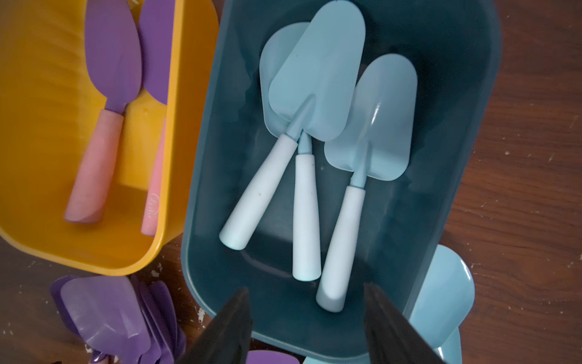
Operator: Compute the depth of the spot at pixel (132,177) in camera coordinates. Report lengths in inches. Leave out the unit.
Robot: 8.9
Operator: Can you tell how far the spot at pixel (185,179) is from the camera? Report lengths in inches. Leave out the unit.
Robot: 6.5
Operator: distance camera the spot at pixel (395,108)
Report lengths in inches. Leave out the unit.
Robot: 6.5
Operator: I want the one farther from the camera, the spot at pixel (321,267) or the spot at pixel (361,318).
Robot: spot at pixel (321,267)
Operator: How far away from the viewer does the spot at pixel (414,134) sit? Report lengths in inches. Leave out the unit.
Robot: 6.9
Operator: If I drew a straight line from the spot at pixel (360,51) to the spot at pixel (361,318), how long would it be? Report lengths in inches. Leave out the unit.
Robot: 7.8
